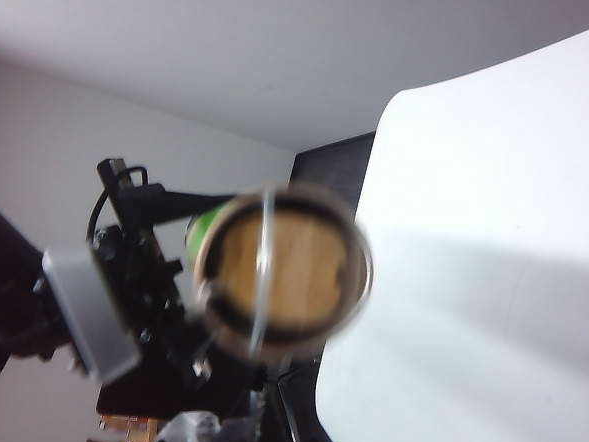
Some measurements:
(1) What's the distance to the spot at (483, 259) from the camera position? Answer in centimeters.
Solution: I'd estimate 39.1 cm.
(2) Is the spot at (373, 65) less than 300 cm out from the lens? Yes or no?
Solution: yes
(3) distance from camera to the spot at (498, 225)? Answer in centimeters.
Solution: I'd estimate 38.5 cm.
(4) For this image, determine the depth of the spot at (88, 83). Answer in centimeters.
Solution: Maybe 223.5 cm.
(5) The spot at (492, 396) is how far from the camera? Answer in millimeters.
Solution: I'd estimate 340 mm.
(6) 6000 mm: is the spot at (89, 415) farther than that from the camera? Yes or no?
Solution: no
